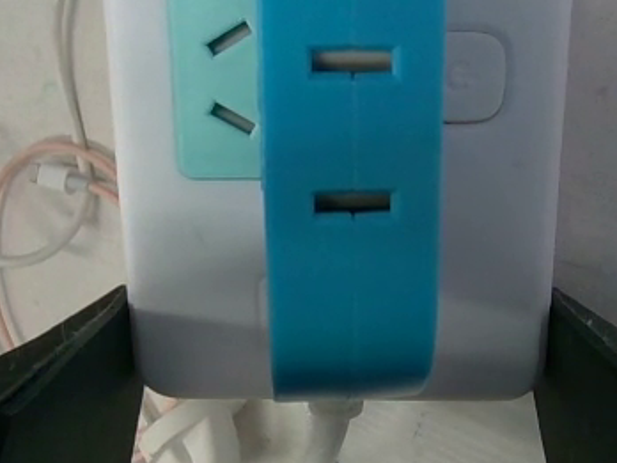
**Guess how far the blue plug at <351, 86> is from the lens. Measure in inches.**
3.4 in

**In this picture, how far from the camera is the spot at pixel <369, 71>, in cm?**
8.7 cm

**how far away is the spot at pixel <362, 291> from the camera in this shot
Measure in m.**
0.094 m

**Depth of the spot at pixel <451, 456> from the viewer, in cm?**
16.7 cm

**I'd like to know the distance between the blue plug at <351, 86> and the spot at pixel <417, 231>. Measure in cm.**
2.1 cm

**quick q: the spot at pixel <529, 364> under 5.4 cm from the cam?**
no

